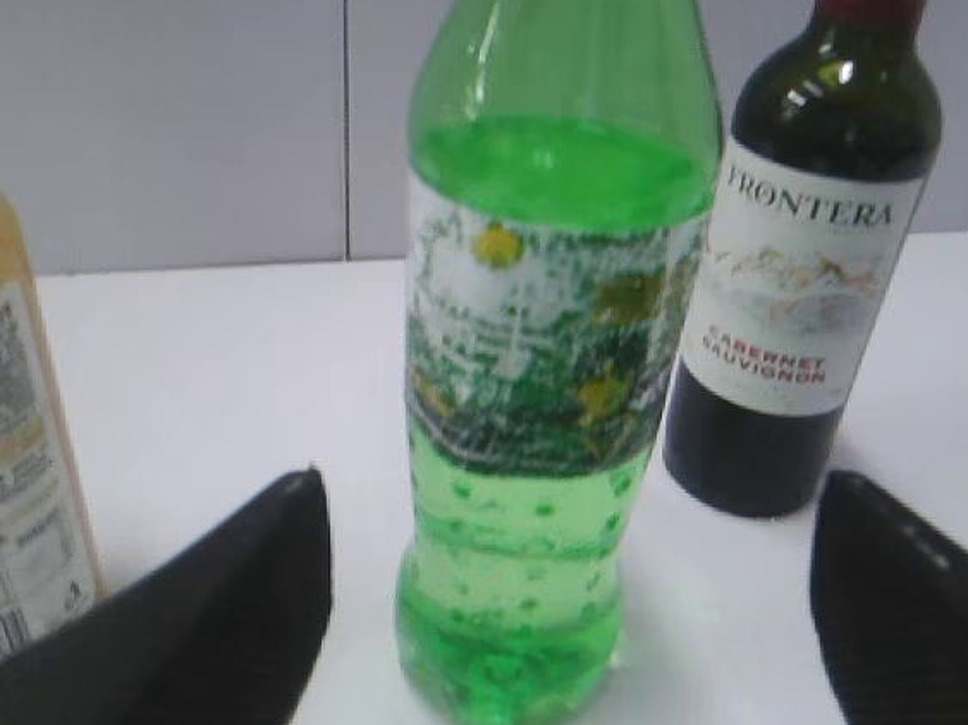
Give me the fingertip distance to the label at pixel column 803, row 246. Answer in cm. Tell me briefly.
About 15.1 centimeters.
